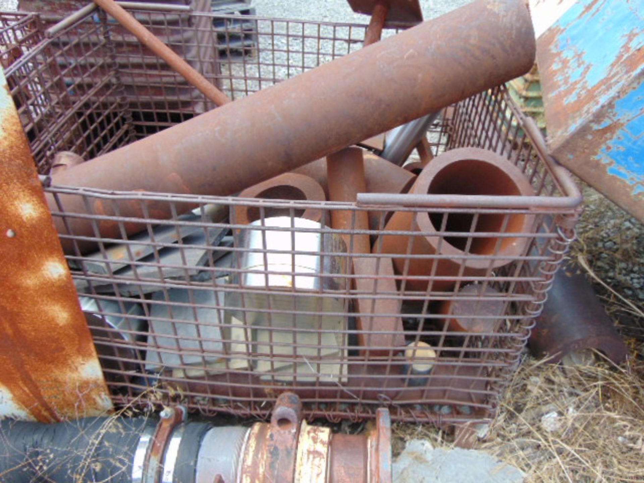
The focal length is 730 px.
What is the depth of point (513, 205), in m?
1.289
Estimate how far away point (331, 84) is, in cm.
156.0
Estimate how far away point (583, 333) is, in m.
1.703
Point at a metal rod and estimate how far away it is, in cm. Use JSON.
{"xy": [466, 200], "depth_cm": 128.7}
